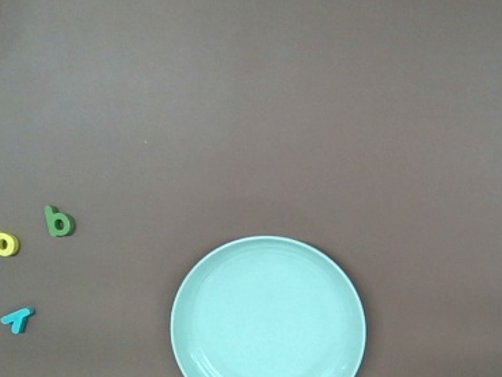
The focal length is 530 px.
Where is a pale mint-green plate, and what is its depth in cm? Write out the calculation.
Position in the image: (267, 323)
Endpoints: (171, 330), (365, 330)
Span in pixels = 365 − 171 = 194 px
True span ≈ 19.9 cm
Depth = focal length × true span ÷ span in pixels = 530 × 19.9 ÷ 194 = 54.4 cm
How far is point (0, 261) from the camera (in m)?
0.560
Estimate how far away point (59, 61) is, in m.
0.524
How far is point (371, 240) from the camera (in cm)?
53.7
